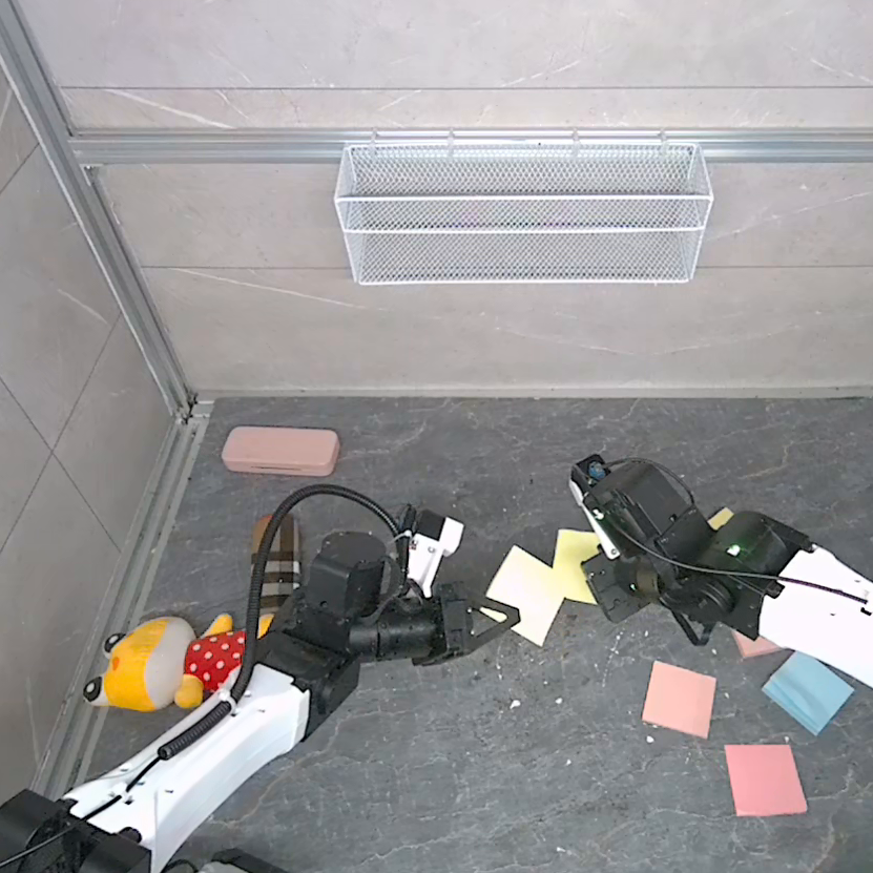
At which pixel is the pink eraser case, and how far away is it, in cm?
(310, 452), 113.2 cm
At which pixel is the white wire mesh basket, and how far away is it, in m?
(576, 223), 0.902 m
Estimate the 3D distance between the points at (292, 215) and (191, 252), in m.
0.16
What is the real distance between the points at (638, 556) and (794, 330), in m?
0.72
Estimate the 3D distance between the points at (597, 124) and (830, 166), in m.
0.31
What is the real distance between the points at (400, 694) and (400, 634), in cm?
24.7
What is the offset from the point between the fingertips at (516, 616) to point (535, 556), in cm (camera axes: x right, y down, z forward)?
2.0, -6.0, 1.7
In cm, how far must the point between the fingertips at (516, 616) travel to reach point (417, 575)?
11.3
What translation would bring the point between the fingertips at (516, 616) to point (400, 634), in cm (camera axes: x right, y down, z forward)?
-10.7, 0.0, -8.3
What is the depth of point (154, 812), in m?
0.45
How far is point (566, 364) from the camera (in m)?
1.22
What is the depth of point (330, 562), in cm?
64.1
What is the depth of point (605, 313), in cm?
115.4
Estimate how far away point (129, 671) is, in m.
0.85
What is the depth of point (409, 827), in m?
0.82
